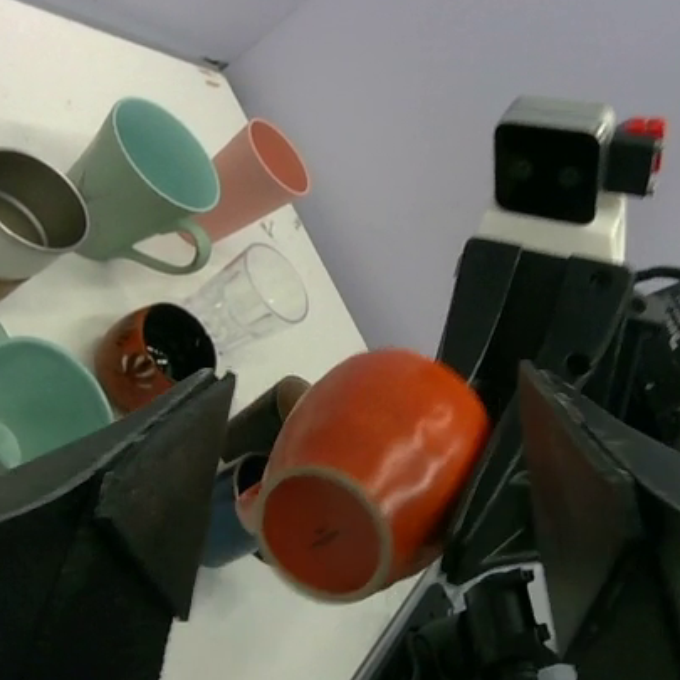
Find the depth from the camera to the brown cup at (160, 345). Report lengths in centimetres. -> The brown cup at (160, 345) sits about 50.1 centimetres away.
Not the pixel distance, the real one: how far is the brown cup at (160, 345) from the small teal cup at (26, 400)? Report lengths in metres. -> Around 0.110 metres.
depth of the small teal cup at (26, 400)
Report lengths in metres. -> Maybe 0.407 metres.
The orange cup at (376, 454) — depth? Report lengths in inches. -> The orange cup at (376, 454) sits about 6.3 inches away.
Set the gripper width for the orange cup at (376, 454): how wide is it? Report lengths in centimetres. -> Approximately 5.0 centimetres.
